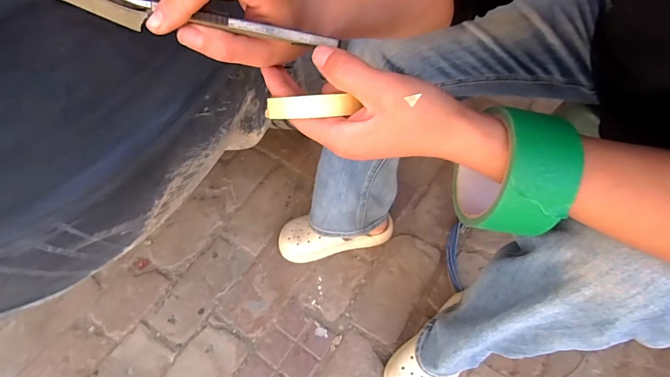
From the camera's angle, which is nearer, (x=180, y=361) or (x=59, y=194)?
(x=59, y=194)

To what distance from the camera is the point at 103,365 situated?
2.269 feet

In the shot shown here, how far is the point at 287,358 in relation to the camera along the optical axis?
68.8cm

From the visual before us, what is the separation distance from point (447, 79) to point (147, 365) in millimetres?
737

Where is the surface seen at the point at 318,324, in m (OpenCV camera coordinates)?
(-0.033, 0.275, 0.718)

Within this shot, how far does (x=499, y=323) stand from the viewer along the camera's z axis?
0.392 m

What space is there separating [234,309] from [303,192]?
0.304 m

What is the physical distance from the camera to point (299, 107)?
0.243m

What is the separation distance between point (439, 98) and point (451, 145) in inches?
1.41

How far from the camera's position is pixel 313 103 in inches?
9.49

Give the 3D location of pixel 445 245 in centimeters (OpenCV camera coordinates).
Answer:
(24.5, 12.6, 78.4)

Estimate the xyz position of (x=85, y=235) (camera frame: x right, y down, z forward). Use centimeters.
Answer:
(-21.6, 4.1, 30.7)

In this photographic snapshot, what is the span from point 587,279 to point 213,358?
650 millimetres

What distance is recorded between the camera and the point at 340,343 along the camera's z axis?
696mm

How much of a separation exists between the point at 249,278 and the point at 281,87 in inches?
23.53

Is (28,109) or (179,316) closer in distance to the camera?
(28,109)

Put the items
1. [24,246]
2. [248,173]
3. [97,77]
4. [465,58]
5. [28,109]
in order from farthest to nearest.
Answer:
[248,173] → [465,58] → [24,246] → [97,77] → [28,109]

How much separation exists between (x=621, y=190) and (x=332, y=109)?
0.194m

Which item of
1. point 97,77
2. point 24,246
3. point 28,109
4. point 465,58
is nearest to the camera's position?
point 28,109

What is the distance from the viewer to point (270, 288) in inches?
29.80

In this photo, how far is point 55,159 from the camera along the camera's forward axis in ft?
0.783

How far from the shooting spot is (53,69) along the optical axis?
0.693 ft

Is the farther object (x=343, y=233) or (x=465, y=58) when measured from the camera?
(x=343, y=233)
